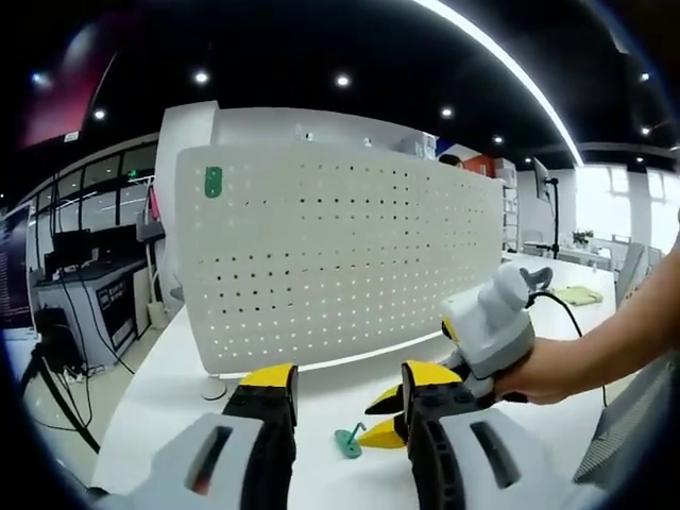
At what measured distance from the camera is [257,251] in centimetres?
30.0

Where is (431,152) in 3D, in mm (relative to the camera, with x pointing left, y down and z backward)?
(-1188, -1482, -2691)

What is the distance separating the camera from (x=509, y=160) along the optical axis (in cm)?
382.5

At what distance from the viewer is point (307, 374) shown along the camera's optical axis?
344 mm

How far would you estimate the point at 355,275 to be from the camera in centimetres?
36.0

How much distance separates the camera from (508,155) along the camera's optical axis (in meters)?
3.675

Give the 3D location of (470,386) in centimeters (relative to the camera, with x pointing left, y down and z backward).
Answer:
(-9.8, 9.9, -13.6)

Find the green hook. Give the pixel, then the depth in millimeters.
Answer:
[350,441], 196 millimeters

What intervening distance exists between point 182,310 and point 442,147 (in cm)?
428.5

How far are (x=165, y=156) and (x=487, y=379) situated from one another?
2923mm

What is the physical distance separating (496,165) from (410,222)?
5.188m

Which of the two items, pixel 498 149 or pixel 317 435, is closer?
pixel 317 435

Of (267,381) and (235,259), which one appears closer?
(267,381)

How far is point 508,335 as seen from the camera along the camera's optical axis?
12.4cm

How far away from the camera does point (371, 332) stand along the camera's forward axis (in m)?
0.390

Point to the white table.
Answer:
(159,393)

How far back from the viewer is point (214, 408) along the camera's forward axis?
9.14 inches

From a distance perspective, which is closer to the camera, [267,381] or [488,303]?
[267,381]

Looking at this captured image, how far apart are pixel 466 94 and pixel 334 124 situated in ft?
6.710

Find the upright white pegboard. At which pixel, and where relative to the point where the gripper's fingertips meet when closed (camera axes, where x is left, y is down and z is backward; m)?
(340,255), offset (0.006, -0.057, -0.221)
